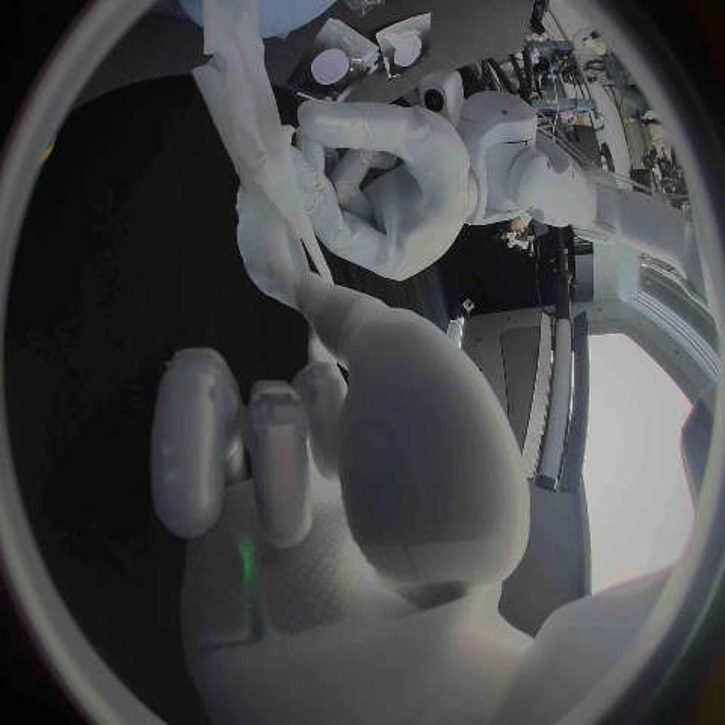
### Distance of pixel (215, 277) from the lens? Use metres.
Around 0.447m.

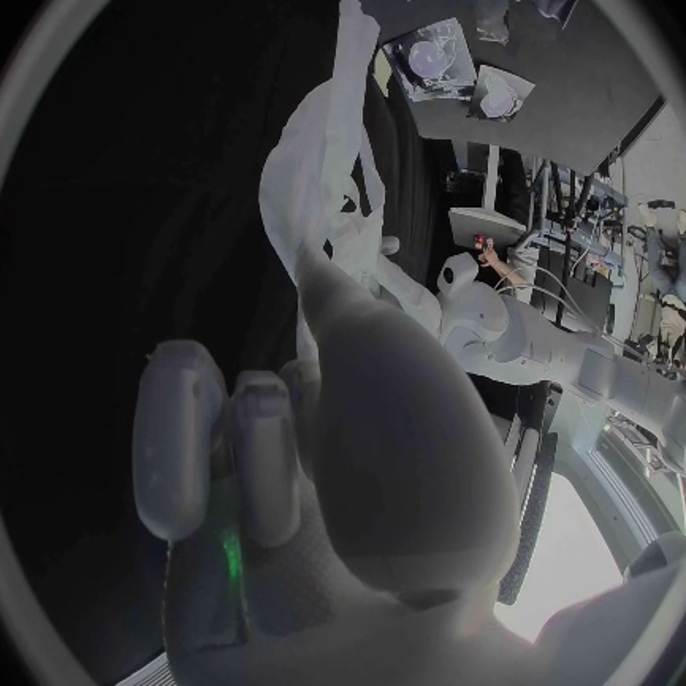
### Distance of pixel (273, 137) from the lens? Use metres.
Around 0.458m.

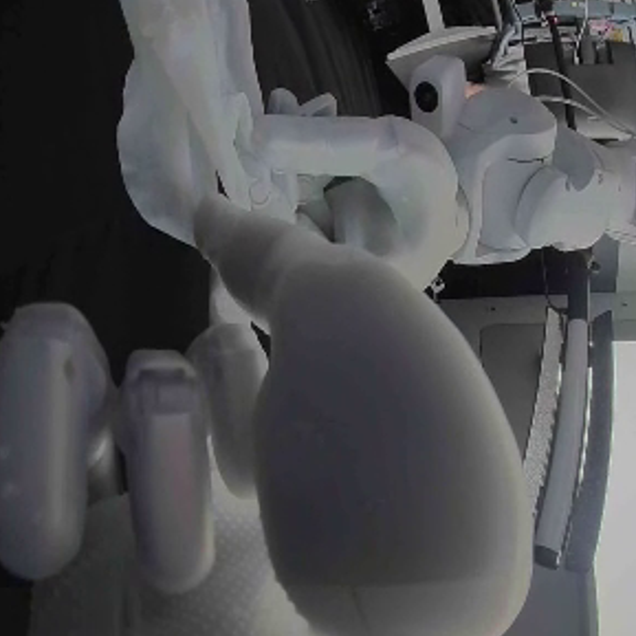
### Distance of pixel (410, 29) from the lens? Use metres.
Around 2.016m.

